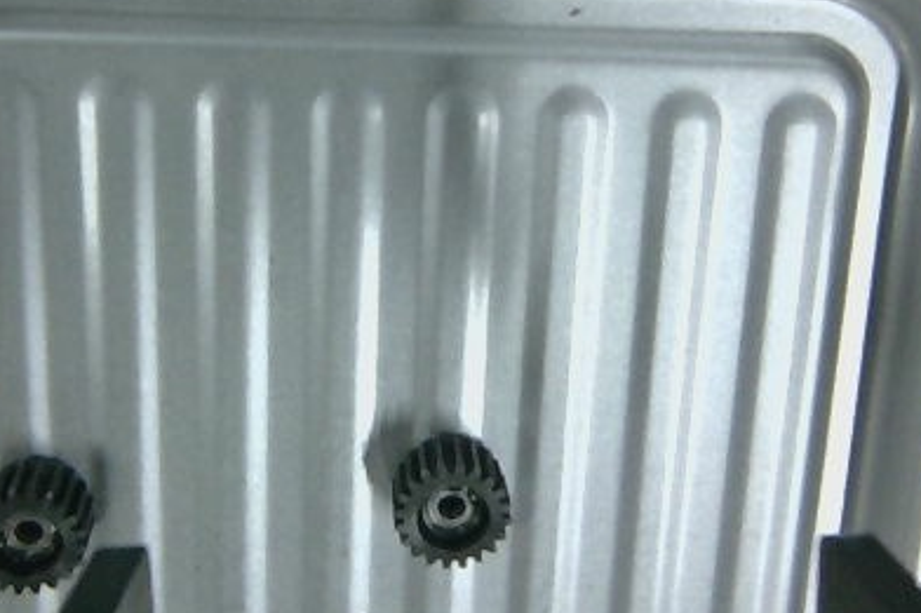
Question: distance from camera to the small black toothed bearing gear seen at (452, 506) (millimeters)? Return JSON.
Answer: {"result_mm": 199}

Question: sideways move needed to align with the small black toothed bearing gear seen at (452, 506) (millimeters)? Return JSON. Positive means right.
Answer: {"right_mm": -2}

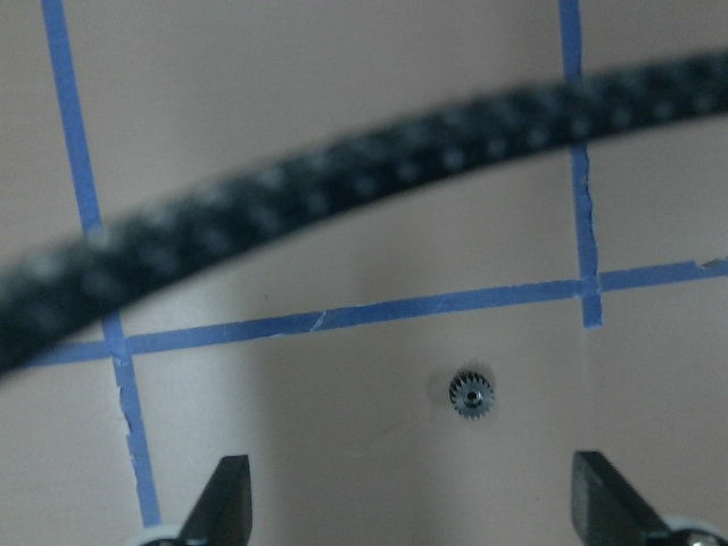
Question: distance from camera to the small black toothed bearing gear (millimeters)? Return JSON.
Answer: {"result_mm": 272}

Question: sideways move needed to align with the small black toothed bearing gear (millimeters)? Return JSON. Use signs: + is right.
Answer: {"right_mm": 40}

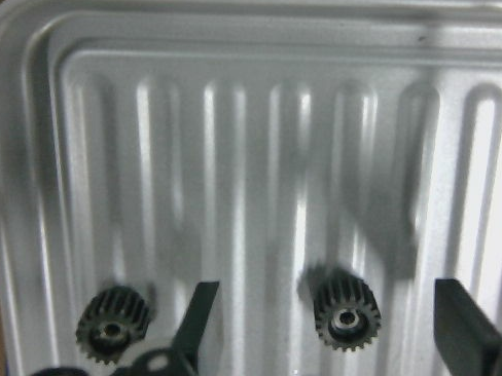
Question: distance from camera to the small black toothed bearing gear seen at (114, 322) (millimeters)? Return JSON.
Answer: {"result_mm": 152}

Question: sideways move needed to align with the small black toothed bearing gear seen at (114, 322) (millimeters)? Return JSON. Use signs: + is right.
Answer: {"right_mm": -68}

